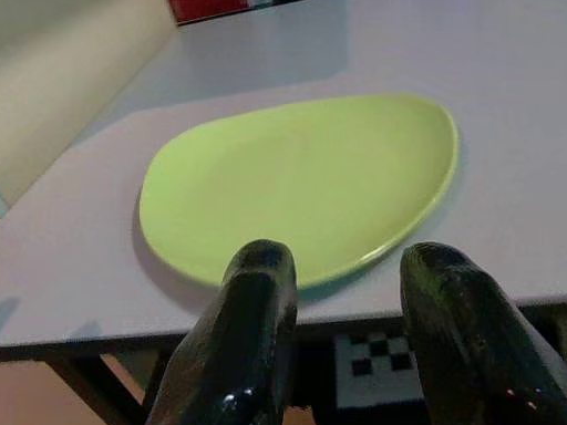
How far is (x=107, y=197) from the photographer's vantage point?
385 millimetres

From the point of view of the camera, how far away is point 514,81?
0.36m

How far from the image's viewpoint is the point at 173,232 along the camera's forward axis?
30.4cm

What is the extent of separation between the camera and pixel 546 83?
347 mm

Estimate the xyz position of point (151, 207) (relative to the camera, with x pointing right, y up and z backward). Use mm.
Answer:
(-94, 3, -331)

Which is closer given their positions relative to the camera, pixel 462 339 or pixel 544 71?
pixel 462 339

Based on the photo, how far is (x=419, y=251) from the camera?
0.309ft

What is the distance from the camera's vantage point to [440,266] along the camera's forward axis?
0.08 metres

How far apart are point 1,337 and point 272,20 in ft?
2.05

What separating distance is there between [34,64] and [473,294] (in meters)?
0.57

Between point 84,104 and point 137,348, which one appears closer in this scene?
point 137,348

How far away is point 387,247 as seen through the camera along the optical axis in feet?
0.77

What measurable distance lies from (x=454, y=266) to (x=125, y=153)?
1.379 feet

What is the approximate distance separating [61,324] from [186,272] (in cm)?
8.3

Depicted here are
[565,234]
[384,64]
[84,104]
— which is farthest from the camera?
[84,104]

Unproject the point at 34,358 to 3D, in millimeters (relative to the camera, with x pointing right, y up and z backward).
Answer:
(-146, -86, -275)

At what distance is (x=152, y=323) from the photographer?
254 mm

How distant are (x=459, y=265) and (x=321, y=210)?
20.8cm

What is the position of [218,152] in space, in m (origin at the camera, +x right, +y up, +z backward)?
(-0.053, 0.050, -0.383)

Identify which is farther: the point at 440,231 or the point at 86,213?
the point at 86,213

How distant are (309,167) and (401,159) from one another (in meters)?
0.07

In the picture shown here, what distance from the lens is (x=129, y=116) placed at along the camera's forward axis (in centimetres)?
52.9

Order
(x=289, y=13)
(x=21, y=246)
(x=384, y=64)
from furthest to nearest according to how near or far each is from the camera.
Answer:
(x=289, y=13) → (x=384, y=64) → (x=21, y=246)
